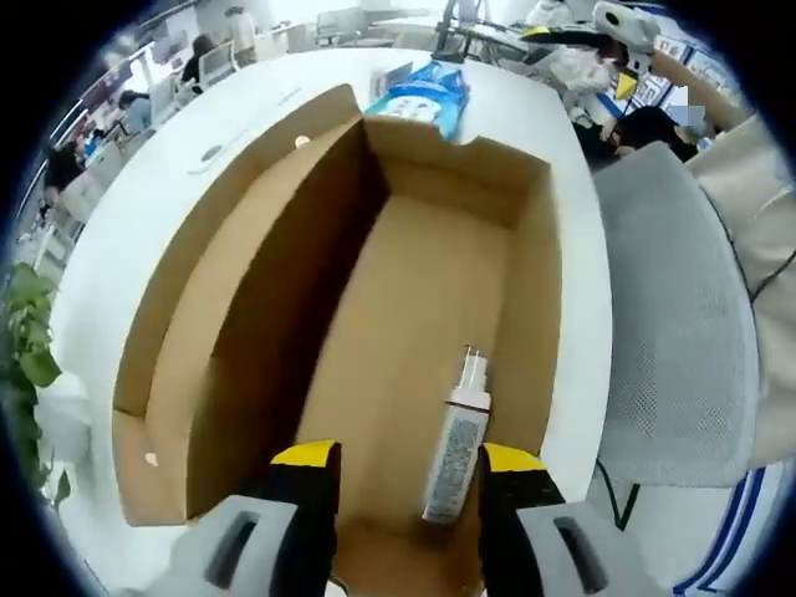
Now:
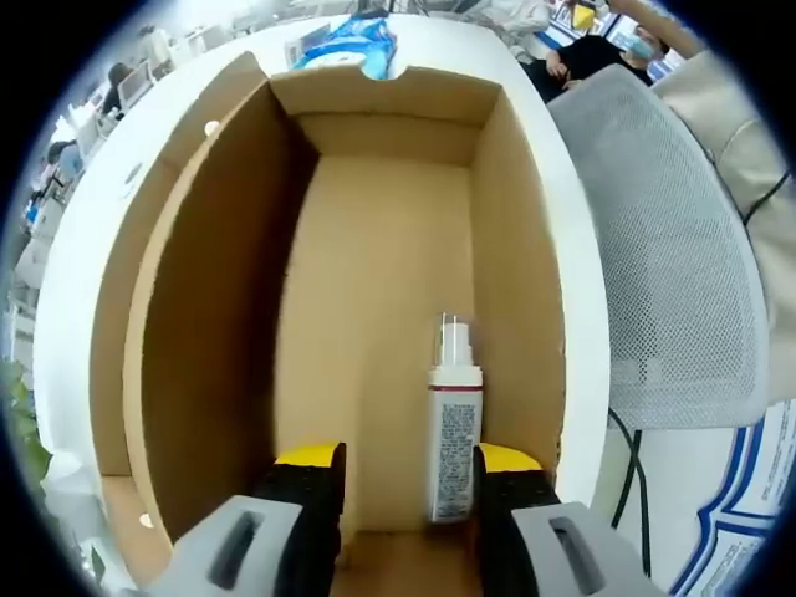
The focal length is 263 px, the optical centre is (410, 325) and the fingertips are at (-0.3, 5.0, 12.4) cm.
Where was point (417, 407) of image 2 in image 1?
[432, 417]
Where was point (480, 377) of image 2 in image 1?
[489, 402]
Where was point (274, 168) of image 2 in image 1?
[352, 196]
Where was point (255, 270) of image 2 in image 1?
[320, 283]
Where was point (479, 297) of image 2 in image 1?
[499, 340]
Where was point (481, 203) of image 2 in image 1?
[516, 264]
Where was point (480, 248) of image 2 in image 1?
[509, 300]
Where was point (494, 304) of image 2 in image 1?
[511, 346]
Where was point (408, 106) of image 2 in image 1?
[471, 168]
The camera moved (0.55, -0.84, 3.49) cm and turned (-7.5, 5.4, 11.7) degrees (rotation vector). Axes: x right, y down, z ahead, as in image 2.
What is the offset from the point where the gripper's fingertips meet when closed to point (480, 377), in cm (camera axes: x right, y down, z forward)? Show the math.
In image 1: (489, 402)
Lens distortion: too large to triangulate
Depth by eye: about 13.3 cm
Right of the camera: about 3.7 cm
Down from the camera: about 2.8 cm
Offset = (right, down, depth) - fingertips = (3.7, 2.8, 13.3) - (-0.3, 5.0, 12.4) = (4.0, -2.2, 0.9) cm
Would the fingertips close on that exact spot? no
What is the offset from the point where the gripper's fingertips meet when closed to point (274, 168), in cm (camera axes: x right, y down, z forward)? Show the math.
In image 1: (352, 196)
Lens distortion: too large to triangulate
Depth by eye: about 13.8 cm
Right of the camera: about -9.3 cm
Down from the camera: about -10.7 cm
Offset = (right, down, depth) - fingertips = (-9.3, -10.7, 13.8) - (-0.3, 5.0, 12.4) = (-9.0, -15.7, 1.4) cm
Would the fingertips close on that exact spot? no
